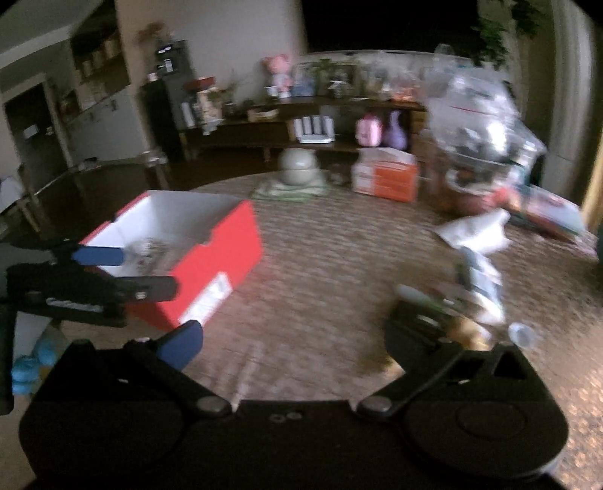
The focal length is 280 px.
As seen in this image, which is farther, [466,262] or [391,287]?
[391,287]

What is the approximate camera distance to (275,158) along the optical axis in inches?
84.11

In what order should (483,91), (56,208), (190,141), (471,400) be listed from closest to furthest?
(471,400)
(483,91)
(190,141)
(56,208)

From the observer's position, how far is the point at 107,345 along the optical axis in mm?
361

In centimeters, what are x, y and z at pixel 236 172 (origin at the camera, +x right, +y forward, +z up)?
(-45.9, 207.0, 65.7)

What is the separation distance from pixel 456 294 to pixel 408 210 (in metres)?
0.255

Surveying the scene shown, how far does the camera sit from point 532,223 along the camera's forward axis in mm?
425

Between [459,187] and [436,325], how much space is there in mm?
295

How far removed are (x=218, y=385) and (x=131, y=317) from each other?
0.210 meters

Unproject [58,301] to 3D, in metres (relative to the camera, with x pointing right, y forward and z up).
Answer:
(-0.129, 0.112, -0.024)

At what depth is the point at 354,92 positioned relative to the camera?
165.9cm

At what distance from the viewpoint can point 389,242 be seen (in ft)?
1.521

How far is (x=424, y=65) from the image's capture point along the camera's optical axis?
4.350 feet

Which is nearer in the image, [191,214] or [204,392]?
[204,392]

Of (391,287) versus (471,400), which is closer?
(471,400)

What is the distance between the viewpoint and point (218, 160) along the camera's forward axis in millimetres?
2360

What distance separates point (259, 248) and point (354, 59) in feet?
5.890

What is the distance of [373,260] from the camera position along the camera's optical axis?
1.425ft

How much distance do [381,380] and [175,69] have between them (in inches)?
113.82

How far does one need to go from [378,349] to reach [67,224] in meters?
2.927

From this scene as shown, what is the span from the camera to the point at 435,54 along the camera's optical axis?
1210mm

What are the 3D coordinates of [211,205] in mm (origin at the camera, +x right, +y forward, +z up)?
(-145, 463, 89)

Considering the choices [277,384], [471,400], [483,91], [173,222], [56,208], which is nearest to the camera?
[471,400]
